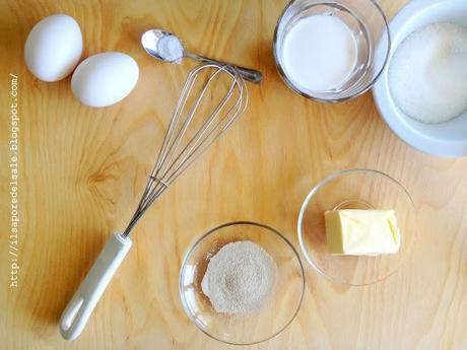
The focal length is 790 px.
distance camera the clear glass rim seen at (213, 231)
Answer in mm. A rough figure will do. 675 mm
camera to the small glass bowl seen at (272, 305) distance pls
Answer in mm. A rough figure will do. 680 mm
From the camera, how far is the whisk, in mm? A rough figure will do. 680 mm
